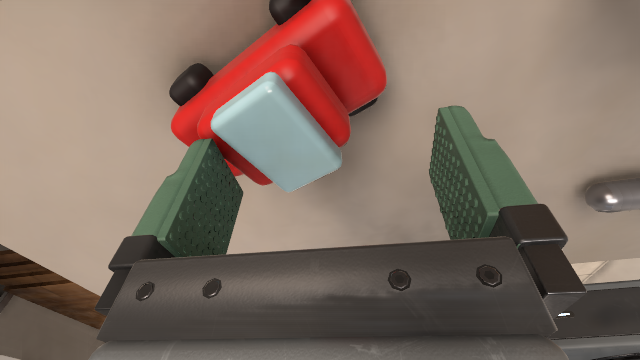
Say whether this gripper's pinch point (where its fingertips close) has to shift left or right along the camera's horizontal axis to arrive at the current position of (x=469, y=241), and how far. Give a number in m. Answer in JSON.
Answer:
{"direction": "right", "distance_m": 0.031}

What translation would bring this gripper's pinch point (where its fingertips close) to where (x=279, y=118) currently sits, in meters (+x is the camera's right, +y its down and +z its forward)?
(-0.018, -0.013, -0.022)

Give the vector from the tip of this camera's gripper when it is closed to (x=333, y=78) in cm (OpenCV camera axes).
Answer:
(0.4, -3.8, 0.5)

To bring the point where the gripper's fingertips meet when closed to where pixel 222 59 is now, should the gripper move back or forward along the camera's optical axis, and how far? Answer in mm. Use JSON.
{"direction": "forward", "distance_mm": 34}

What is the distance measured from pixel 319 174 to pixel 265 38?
0.071 m

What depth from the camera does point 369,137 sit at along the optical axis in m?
0.208

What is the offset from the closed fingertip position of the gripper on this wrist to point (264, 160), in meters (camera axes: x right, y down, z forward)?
(-0.027, 0.002, -0.006)

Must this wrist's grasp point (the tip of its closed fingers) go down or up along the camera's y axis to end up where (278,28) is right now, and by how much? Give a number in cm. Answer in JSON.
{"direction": "up", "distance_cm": 6.0}

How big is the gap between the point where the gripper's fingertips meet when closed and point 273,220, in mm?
166

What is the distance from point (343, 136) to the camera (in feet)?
0.427

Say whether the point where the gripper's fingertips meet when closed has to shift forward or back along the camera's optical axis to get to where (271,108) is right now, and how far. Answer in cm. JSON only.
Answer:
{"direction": "back", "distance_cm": 2.5}

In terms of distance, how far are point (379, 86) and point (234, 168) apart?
0.100 metres

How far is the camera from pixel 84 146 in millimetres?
210

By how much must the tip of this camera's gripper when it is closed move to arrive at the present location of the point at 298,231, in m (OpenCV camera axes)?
(-0.025, 0.065, 0.165)

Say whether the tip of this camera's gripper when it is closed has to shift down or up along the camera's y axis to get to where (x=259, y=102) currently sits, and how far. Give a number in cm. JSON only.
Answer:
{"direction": "up", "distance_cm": 1.8}

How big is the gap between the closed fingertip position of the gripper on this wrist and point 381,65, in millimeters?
54

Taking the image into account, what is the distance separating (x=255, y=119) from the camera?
10.9 centimetres

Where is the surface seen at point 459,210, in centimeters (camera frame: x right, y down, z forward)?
(4.8, 1.0, 9.7)

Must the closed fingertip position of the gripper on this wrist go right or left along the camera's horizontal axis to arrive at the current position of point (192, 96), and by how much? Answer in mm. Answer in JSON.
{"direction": "left", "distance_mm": 74}

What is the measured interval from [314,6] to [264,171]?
7.4 cm
